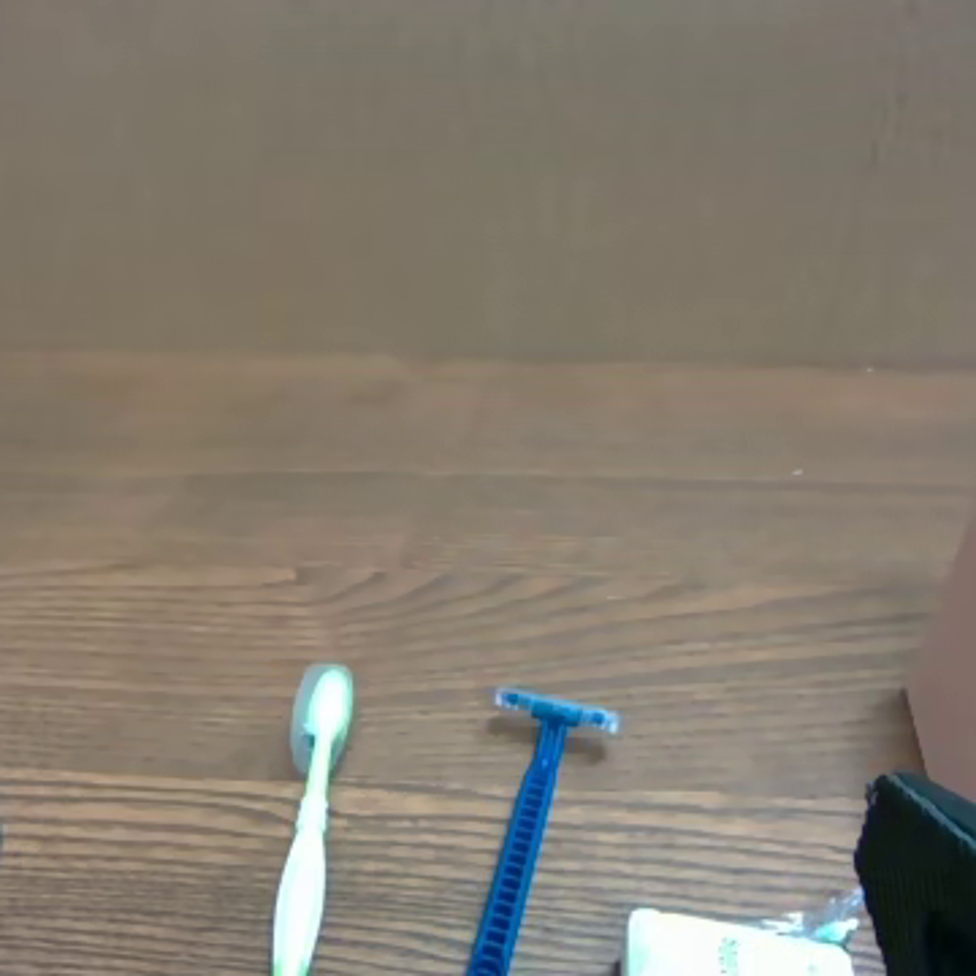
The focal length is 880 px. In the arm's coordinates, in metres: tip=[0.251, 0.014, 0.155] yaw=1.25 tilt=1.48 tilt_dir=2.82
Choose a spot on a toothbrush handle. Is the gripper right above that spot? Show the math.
Toothbrush handle: at (305, 868)
Where the gripper would land: below the picture
Offset right in the picture ≈ -0.036 m
Offset up in the picture ≈ 0.098 m
Picture right, in the arm's axes = (cos(yaw), sin(yaw)) = (cos(1.25), sin(1.25)) = (0.315, 0.949)
Picture up, in the arm's axes = (-sin(yaw), cos(yaw)) = (-0.949, 0.315)
Move = offset right × picture right + offset up × picture up = -0.036 × (0.315, 0.949) + 0.098 × (-0.949, 0.315) = (-0.104, -0.003) m
Goal = tip + move = (0.251, 0.014) + (-0.104, -0.003) = (0.147, 0.011) m
Length of the move = √((-0.104)² + (-0.003)²) = 0.104 m
Lined up (within 0.02 m)? 0.104 ≥ 0.02, so no
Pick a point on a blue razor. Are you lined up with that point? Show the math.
Blue razor: at (562, 717)
Where the gripper would land: below the picture
Offset right in the picture ≈ 0.046 m
Offset up in the picture ≈ 0.159 m
Picture right, in the arm's axes = (cos(yaw), sin(yaw)) = (cos(1.25), sin(1.25)) = (0.315, 0.949)
Picture up, in the arm's axes = (-sin(yaw), cos(yaw)) = (-0.949, 0.315)
Move = offset right × picture right + offset up × picture up = 0.046 × (0.315, 0.949) + 0.159 × (-0.949, 0.315) = (-0.136, 0.094) m
Goal = tip + move = (0.251, 0.014) + (-0.136, 0.094) = (0.115, 0.108) m
Length of the move = √((-0.136)² + 0.094²) = 0.165 m
Lined up (within 0.02 m)? 0.165 ≥ 0.02, so no
